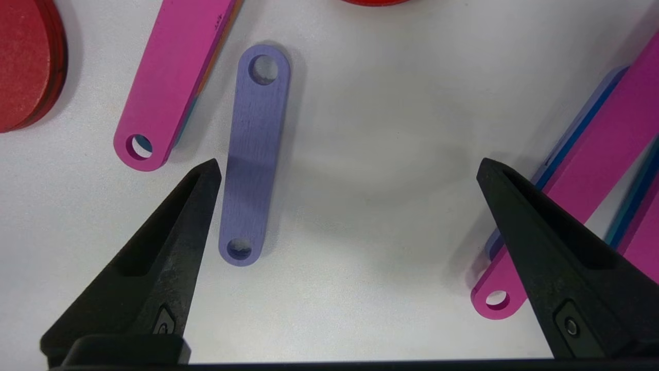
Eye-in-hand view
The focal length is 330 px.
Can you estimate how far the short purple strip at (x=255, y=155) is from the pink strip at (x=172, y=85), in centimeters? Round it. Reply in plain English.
Straight-line distance, the pink strip at (x=172, y=85) to the short purple strip at (x=255, y=155): 4 cm.
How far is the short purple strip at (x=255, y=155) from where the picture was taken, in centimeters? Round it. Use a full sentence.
The z-distance from the camera to the short purple strip at (x=255, y=155) is 13 cm.
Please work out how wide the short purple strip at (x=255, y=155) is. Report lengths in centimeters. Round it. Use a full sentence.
The short purple strip at (x=255, y=155) measures 2 cm across.
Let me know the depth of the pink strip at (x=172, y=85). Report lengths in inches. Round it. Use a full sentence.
The pink strip at (x=172, y=85) sits 5 in from the camera.
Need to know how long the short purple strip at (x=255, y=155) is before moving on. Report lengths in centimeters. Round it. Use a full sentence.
Measured end to end, the short purple strip at (x=255, y=155) is approximately 9 cm.
